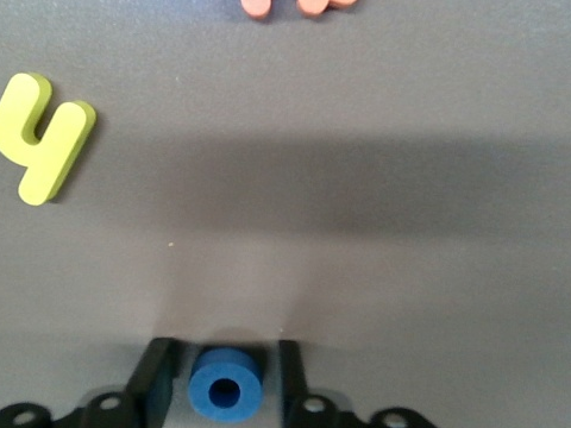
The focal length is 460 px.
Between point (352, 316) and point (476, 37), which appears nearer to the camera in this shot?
point (476, 37)

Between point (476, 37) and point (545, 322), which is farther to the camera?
point (545, 322)

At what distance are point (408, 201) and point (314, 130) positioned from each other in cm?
3.6

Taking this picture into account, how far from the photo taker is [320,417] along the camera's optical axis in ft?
0.37

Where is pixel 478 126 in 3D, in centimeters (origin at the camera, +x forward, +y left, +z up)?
(13.7, -5.6, 2.6)

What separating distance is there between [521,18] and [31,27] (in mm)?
136

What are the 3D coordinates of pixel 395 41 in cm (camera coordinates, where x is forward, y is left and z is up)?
(12.9, -3.0, 4.8)

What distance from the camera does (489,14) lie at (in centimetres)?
12.8

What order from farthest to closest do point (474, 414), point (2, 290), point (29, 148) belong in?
point (474, 414) → point (2, 290) → point (29, 148)

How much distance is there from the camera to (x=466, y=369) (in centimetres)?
16.1

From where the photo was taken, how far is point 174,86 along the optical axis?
0.425 feet

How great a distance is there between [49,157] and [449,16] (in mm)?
118

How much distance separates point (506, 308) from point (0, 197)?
0.541ft

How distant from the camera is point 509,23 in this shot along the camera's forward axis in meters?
0.13

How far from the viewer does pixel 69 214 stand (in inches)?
5.49

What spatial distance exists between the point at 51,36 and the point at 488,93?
125mm

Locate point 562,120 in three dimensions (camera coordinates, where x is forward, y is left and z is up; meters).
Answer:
(0.137, -0.080, 0.027)

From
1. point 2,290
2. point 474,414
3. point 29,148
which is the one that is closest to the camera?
point 29,148

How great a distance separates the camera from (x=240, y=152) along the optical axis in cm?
13.6

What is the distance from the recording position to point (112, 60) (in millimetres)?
127

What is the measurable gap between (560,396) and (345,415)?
0.09 meters

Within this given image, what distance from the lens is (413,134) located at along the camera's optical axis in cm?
13.7
